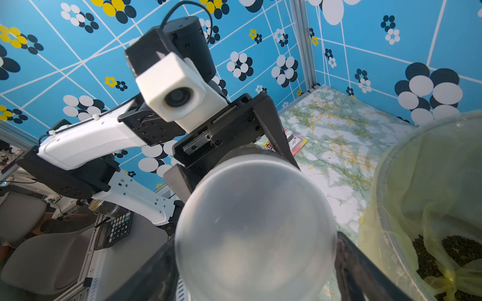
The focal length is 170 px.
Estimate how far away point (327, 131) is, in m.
0.633
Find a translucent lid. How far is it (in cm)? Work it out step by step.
Location: (255, 266)
Edges: (177, 227), (336, 227)
Apparent span = 336 - 177 = 159 px
True span: about 7.9 cm
Distance = focal length * true span / apparent span = 170 * 7.9 / 159 = 8.4 cm
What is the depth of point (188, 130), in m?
0.173
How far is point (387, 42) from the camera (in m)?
0.465
